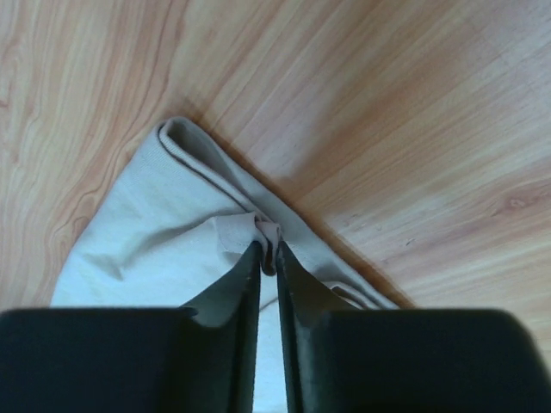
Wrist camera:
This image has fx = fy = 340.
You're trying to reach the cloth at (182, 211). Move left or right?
Relative to the gripper, the cloth at (182, 211) is on the left.
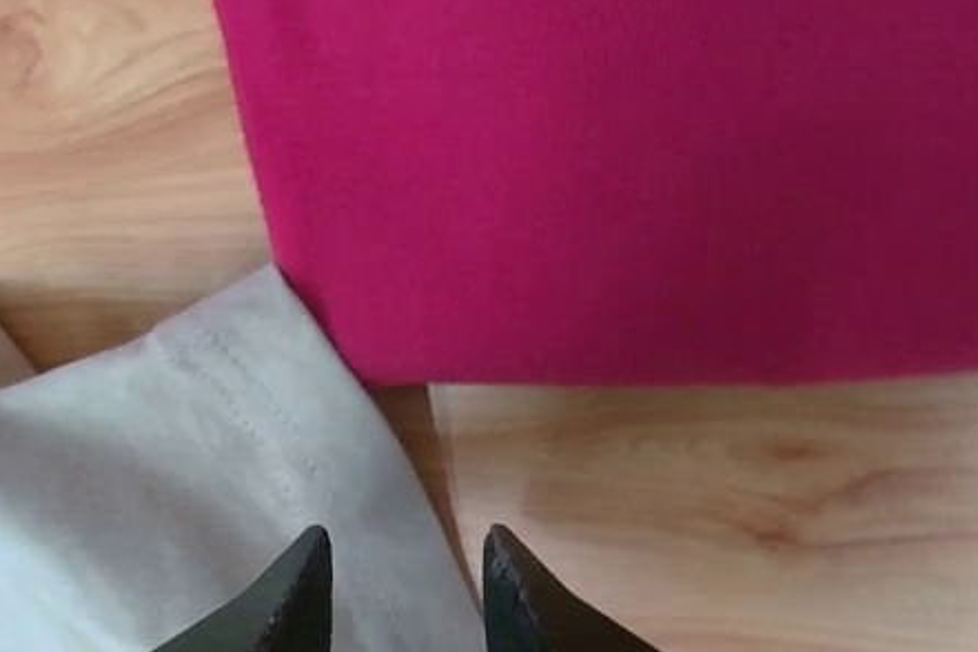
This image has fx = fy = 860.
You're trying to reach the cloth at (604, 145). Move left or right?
Relative to the gripper, the cloth at (604, 145) is on the right.
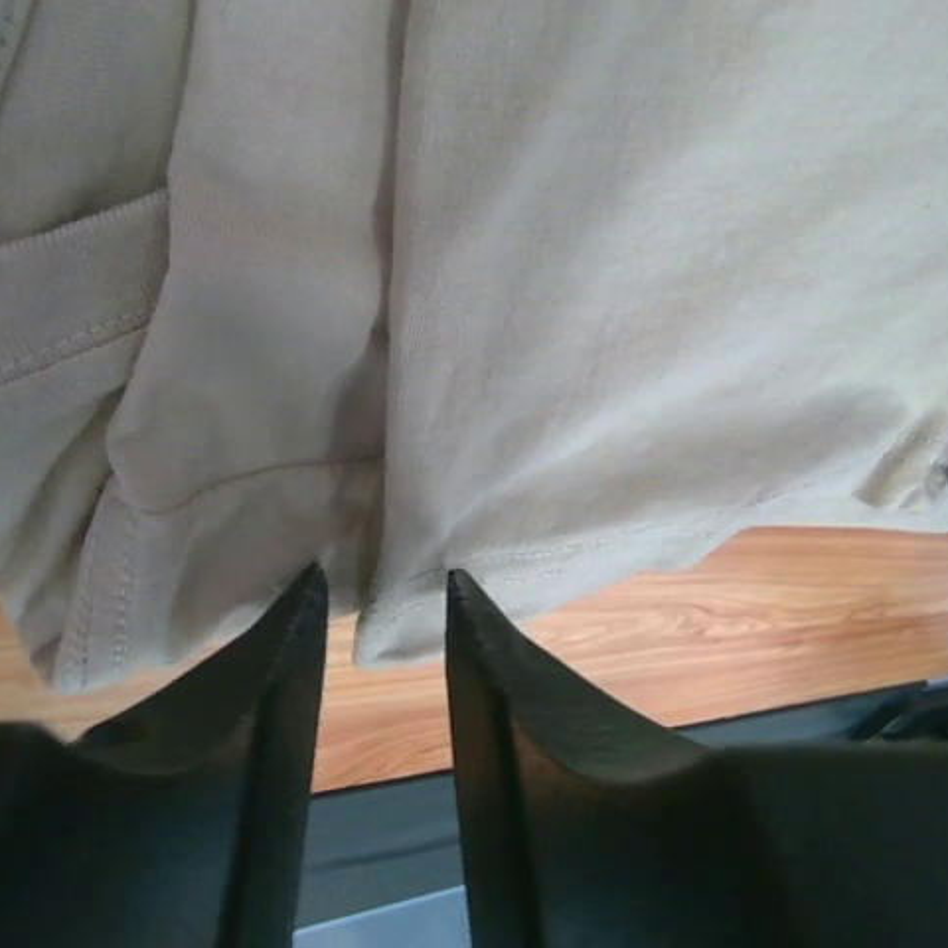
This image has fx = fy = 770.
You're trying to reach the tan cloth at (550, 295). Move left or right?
Relative to the gripper, the tan cloth at (550, 295) is on the right.
